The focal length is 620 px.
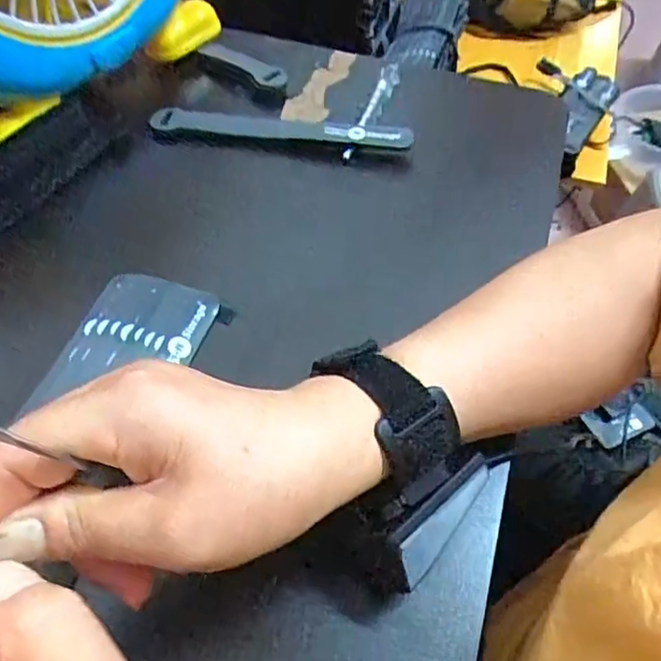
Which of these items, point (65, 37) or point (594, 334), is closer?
point (594, 334)

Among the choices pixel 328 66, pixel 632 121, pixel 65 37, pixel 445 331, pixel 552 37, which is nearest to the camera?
pixel 445 331

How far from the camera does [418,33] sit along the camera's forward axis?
77.3 cm

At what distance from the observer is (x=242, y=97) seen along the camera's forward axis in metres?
0.51

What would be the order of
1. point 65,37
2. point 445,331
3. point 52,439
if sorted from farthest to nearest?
point 65,37 → point 445,331 → point 52,439

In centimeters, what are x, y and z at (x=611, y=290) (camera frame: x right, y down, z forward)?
(14.0, -2.0, 30.8)

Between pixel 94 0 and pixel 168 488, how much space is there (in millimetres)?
381

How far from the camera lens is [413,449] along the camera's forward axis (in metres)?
0.24

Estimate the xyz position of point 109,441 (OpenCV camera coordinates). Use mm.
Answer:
(-69, 35, 193)

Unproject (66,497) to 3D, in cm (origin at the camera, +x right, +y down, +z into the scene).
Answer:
(-8.7, 5.5, 20.4)

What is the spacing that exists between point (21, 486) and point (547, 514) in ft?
1.29

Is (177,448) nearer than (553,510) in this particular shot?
Yes

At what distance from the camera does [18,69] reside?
439 mm

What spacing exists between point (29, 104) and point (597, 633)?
0.48 metres

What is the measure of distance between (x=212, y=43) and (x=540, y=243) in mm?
607

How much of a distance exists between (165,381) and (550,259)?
0.691ft

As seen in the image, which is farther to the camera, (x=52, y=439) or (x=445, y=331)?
(x=445, y=331)

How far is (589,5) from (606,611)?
106.0cm

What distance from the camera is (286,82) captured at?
499 millimetres

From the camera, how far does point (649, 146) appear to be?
122.9cm

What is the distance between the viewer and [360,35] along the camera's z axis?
73.8 centimetres

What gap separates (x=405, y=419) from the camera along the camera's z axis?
0.24 metres

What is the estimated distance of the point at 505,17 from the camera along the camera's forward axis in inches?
39.14
